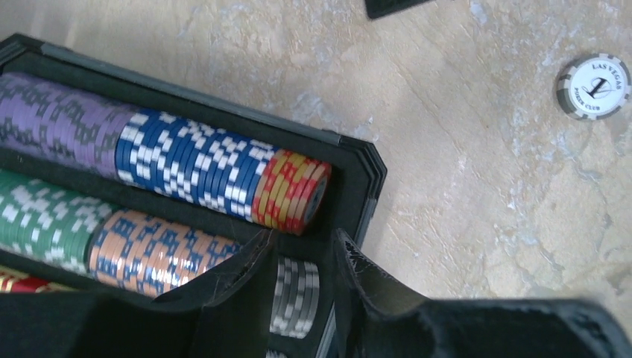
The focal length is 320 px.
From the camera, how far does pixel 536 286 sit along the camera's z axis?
215 mm

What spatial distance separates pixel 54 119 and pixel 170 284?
0.092 metres

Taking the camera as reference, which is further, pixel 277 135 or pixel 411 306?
pixel 277 135

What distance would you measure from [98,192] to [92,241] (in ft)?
0.089

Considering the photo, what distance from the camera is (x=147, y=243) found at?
5.95 inches

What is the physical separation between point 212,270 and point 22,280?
144 mm

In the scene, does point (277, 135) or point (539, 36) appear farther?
point (539, 36)

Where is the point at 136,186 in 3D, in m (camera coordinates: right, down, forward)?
(-0.094, 0.002, 0.162)

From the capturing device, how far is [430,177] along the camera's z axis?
0.210 m

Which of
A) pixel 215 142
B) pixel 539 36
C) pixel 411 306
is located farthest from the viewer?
pixel 539 36

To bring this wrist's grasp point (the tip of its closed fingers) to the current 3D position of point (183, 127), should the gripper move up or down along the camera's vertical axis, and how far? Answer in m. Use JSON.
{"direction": "up", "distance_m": 0.050}

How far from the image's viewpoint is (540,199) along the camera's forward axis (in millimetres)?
209

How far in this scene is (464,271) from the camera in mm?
216

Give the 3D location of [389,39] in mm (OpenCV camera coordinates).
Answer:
(43, -90, 202)

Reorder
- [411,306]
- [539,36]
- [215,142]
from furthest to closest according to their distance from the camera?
[539,36]
[215,142]
[411,306]

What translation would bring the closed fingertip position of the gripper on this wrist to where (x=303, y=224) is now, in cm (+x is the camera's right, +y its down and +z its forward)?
(0.0, -0.5, 0.6)

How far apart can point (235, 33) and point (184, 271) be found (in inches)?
5.84

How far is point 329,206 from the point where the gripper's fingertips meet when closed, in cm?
2.3

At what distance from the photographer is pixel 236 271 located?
92mm

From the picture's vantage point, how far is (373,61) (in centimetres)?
20.4

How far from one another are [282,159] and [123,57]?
0.473ft

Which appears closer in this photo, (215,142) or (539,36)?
(215,142)

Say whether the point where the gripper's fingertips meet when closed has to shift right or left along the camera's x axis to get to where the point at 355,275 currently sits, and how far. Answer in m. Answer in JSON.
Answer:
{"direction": "right", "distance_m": 0.018}

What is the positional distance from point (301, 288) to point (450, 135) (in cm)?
13.5

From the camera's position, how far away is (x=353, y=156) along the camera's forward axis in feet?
0.526

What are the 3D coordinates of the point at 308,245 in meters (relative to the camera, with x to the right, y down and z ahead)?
(-0.006, 0.032, 0.164)

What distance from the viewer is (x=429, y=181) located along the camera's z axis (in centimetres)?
21.0
